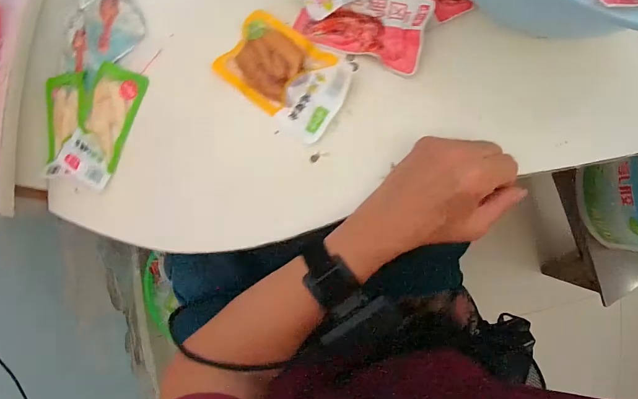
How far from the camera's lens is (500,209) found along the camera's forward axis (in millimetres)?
292

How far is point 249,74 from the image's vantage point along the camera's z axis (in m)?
0.354

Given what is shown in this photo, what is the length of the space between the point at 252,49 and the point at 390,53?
13.5cm

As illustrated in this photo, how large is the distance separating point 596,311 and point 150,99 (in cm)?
116.5

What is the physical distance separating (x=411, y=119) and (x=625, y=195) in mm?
356

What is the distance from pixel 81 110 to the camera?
1.268 ft

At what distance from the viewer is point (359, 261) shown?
297 mm

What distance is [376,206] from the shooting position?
0.309m

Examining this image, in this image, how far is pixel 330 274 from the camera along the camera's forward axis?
29.7 cm

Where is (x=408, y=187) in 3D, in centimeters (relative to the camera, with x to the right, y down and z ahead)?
(7.0, -0.9, 29.1)

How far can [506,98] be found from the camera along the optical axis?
0.315 m

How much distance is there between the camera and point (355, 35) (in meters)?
0.334

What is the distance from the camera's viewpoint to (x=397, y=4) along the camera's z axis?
1.064 feet

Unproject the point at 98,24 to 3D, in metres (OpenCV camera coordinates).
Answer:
(-0.284, -0.202, 0.382)

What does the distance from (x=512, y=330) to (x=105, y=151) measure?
0.561 meters

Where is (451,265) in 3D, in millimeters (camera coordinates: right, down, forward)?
(171, 90, 477)
